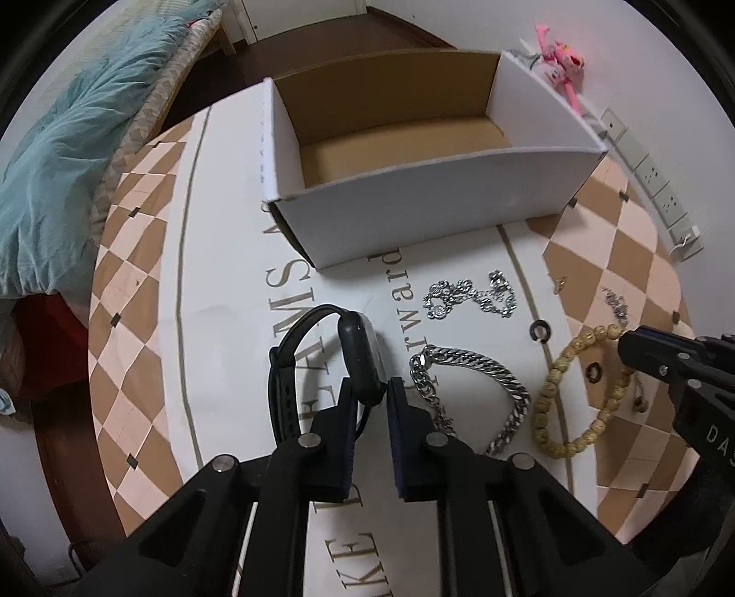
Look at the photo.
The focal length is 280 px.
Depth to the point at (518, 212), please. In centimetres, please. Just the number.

15.3

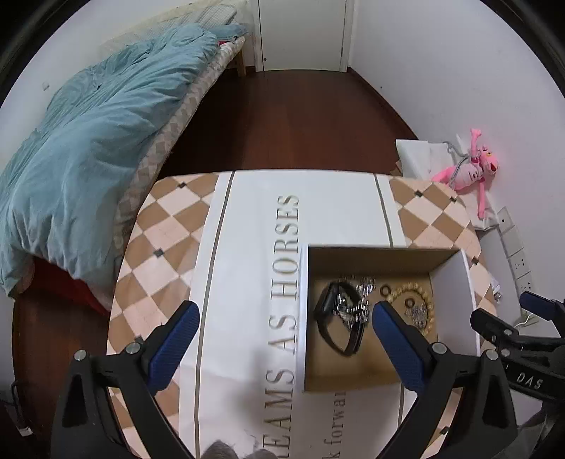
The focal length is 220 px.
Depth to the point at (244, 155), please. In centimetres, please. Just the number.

101.6

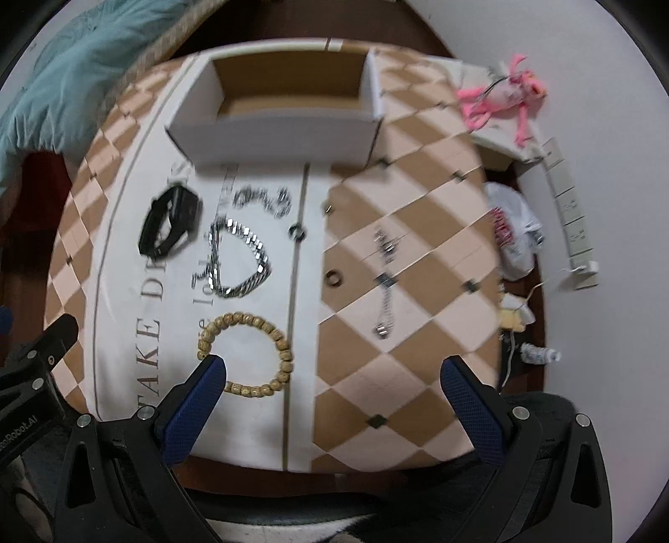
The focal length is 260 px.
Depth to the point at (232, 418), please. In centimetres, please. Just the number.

18.5

